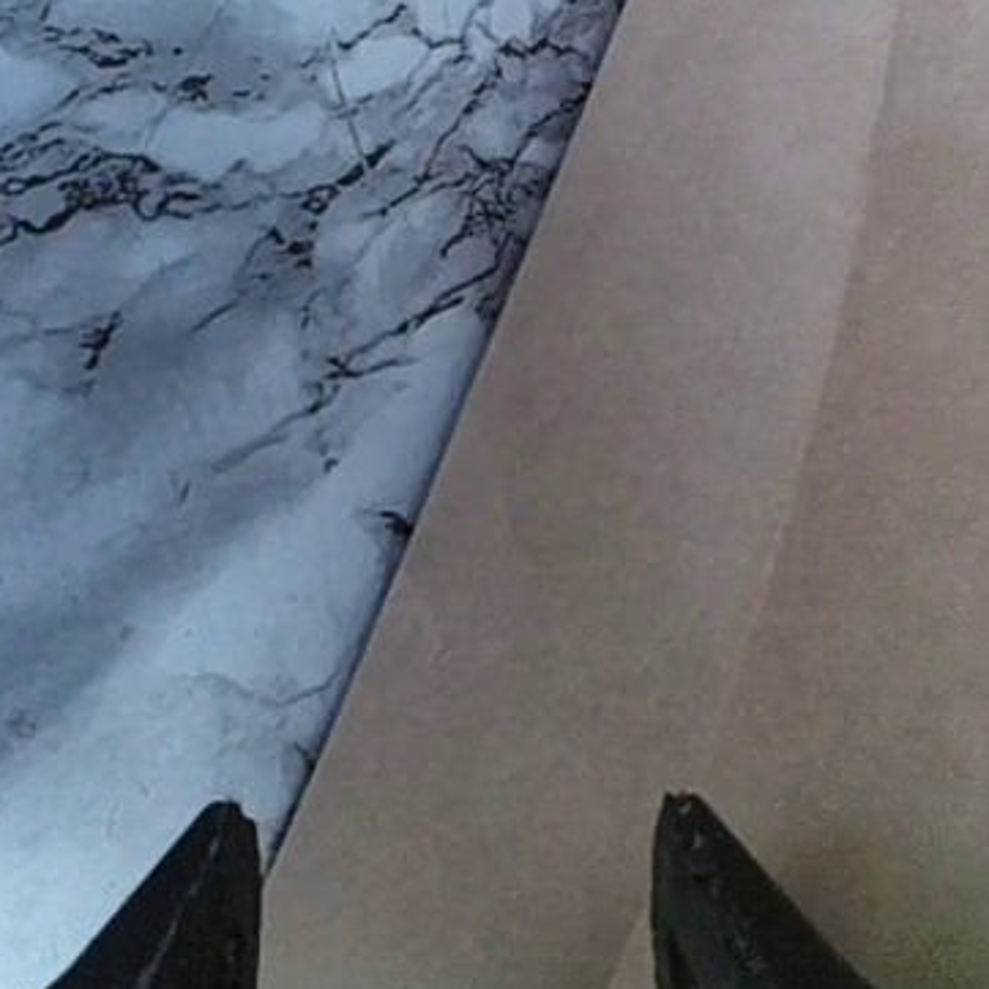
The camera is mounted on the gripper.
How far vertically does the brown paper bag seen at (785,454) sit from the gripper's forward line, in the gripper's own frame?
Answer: Move 29 mm up.
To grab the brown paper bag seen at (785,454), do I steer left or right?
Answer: For the brown paper bag seen at (785,454), it's right.
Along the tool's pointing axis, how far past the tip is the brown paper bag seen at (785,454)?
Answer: The brown paper bag seen at (785,454): 37 mm.
